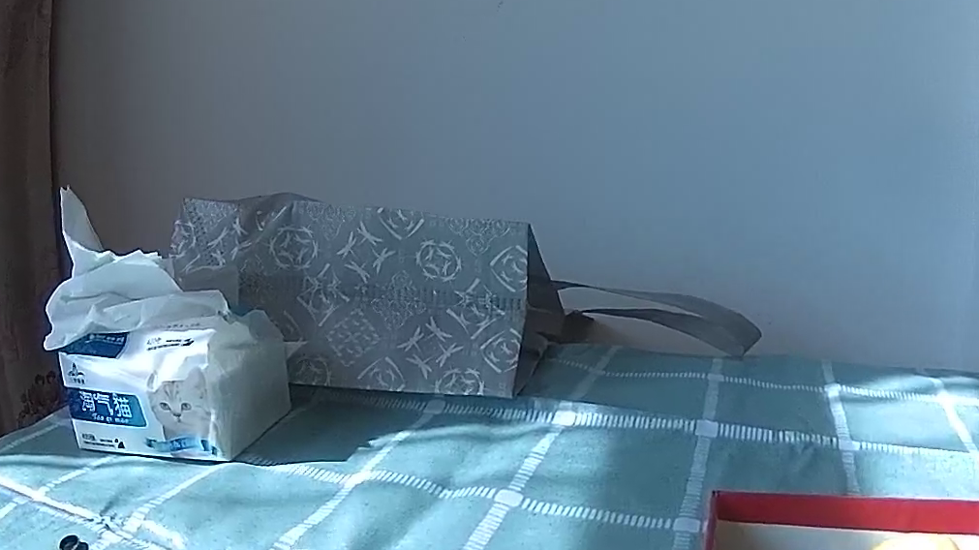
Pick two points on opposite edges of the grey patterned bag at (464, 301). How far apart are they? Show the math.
Actual size ≈ 11.5 cm
Opposite edges: (453, 393), (474, 219)
Apparent size = √((474 − 453)² + (393 − 219)²) = 175 px
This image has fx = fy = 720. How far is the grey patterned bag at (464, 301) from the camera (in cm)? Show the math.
Distance from the camera = focal length × actual size ÷ apparent size = 720 × 11.5 ÷ 175 = 47.3 cm
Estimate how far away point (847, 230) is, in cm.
66.8
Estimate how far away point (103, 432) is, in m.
0.395
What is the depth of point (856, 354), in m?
0.701
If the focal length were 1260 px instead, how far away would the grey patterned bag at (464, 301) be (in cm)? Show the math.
Distance from the camera = focal length × actual size ÷ apparent size = 1260 × 11.5 ÷ 175 = 82.8 cm
